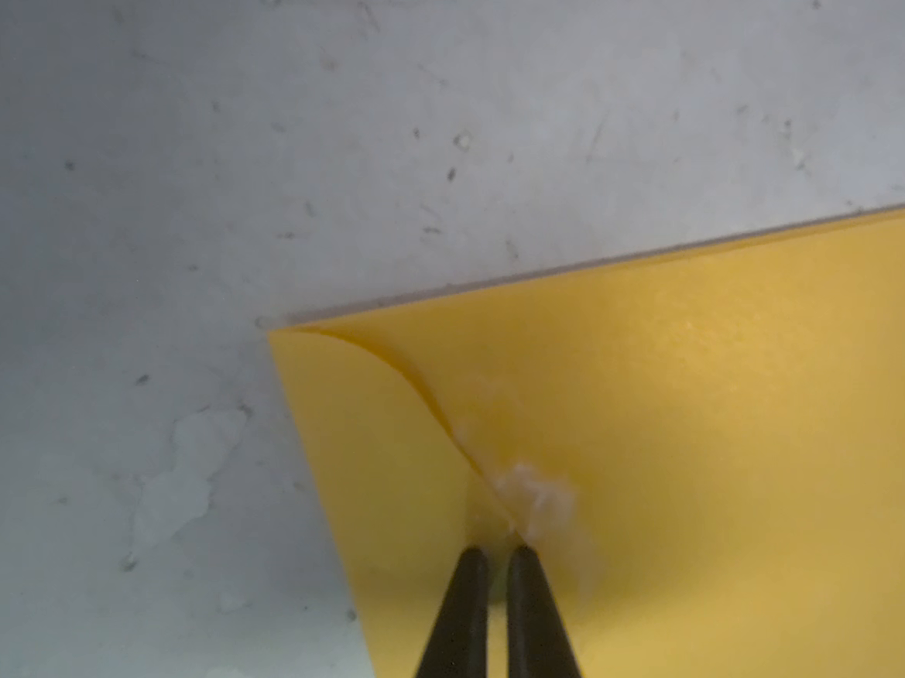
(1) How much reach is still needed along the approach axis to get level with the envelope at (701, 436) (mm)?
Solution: 6 mm
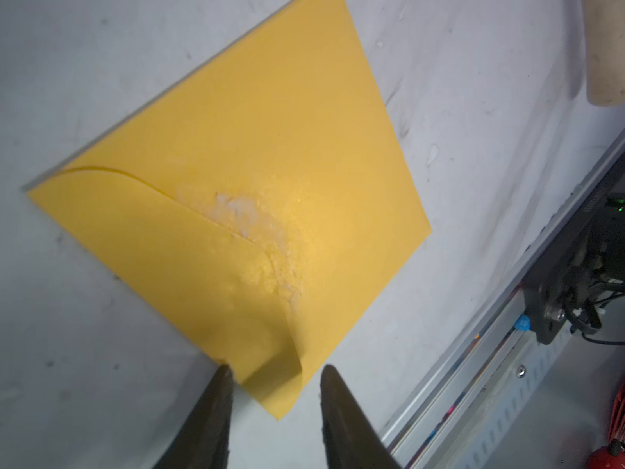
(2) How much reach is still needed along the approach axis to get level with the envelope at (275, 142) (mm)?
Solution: 30 mm
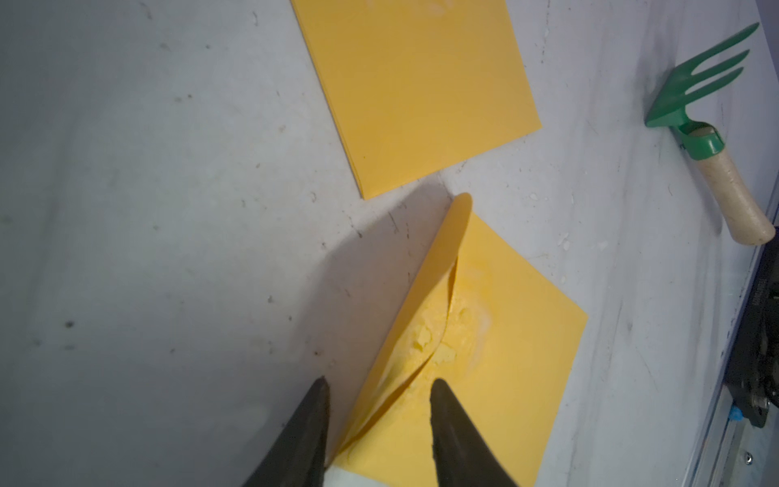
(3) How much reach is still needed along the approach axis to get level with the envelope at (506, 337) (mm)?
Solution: 26 mm
